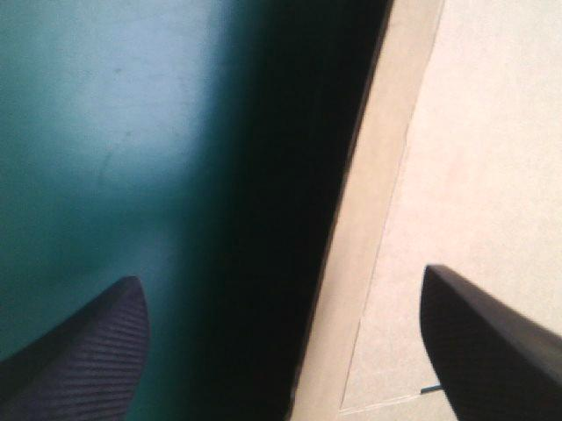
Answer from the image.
If I'm looking through this camera, how far away is the spot at (112, 274)? Answer in a sentence.

Along the camera's viewing axis, the spot at (112, 274) is 15.3 centimetres out.

Does the spot at (67, 379) or the spot at (554, 120) sit farther from the camera? Answer in a sentence.

Between the spot at (67, 379) and the spot at (554, 120), the object deeper in the scene is the spot at (554, 120).

Could you check which is nearer to the camera, the spot at (526, 367) or the spot at (356, 365)? Answer in a sentence.

The spot at (526, 367) and the spot at (356, 365) differ in depth, and the closer of them is the spot at (526, 367).

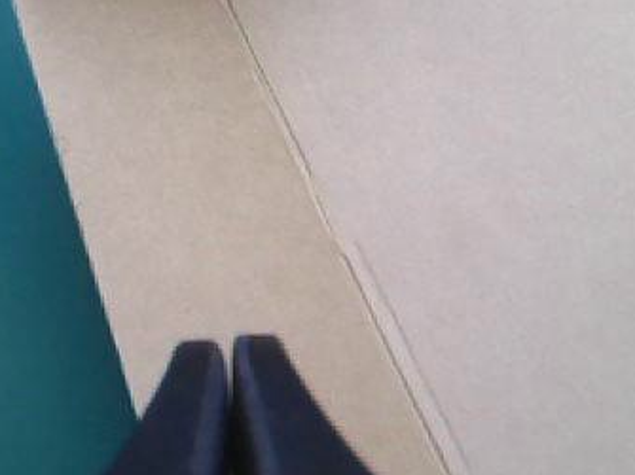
If I'm looking through this camera, how far away is the spot at (516, 262)? Answer in a sentence.

Along the camera's viewing axis, the spot at (516, 262) is 34.5 centimetres out.

Does the spot at (308, 441) or the spot at (186, 299) sit farther from the camera? Answer in a sentence.

Between the spot at (308, 441) and the spot at (186, 299), the object deeper in the scene is the spot at (186, 299).

Could you check which is nearer to the camera, the spot at (27, 235) or the spot at (198, 381)? Answer in a sentence.

The spot at (27, 235) and the spot at (198, 381) differ in depth, and the closer of them is the spot at (198, 381).

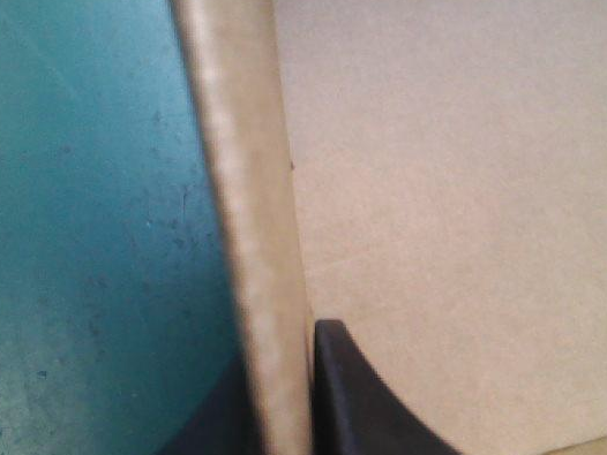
If I'm looking through this camera, how far away is the spot at (37, 227)? Answer in a sentence.

Along the camera's viewing axis, the spot at (37, 227) is 22.8 centimetres out.

Does the spot at (53, 290) or the spot at (350, 404) sit farther from the camera? Answer in a sentence.

Between the spot at (53, 290) and the spot at (350, 404), the object deeper in the scene is the spot at (53, 290).

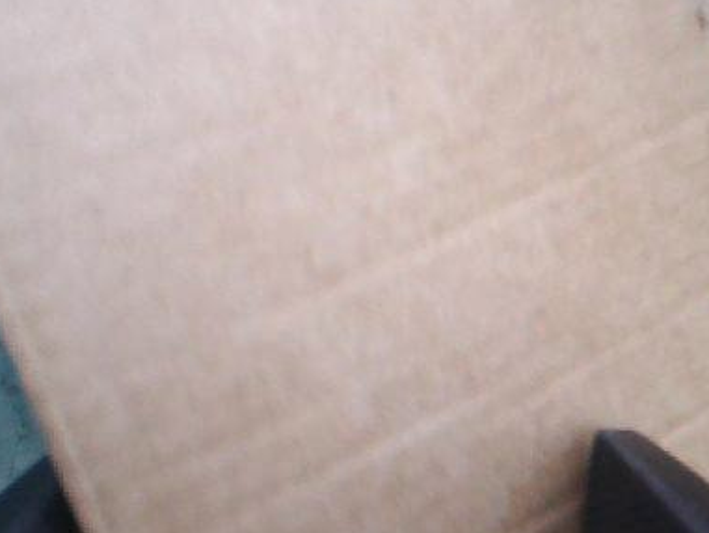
If I'm looking through this camera, how far away is the spot at (531, 68)? Answer in a sentence.

Along the camera's viewing axis, the spot at (531, 68) is 11.9 centimetres out.

